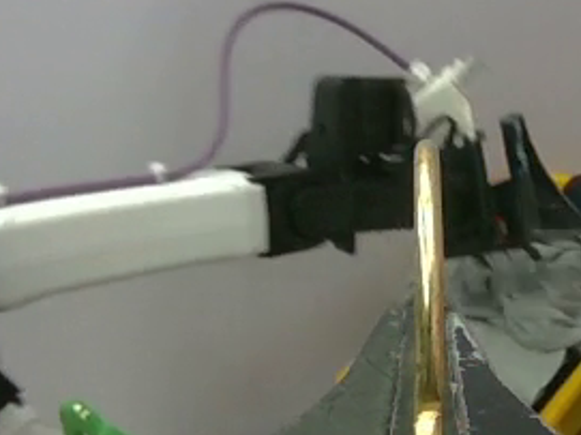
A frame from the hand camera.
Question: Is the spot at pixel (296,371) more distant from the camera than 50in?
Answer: No

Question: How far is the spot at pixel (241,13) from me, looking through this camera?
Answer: Around 81.4cm

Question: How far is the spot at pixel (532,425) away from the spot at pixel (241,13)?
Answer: Around 76.0cm

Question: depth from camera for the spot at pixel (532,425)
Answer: Around 8.9cm

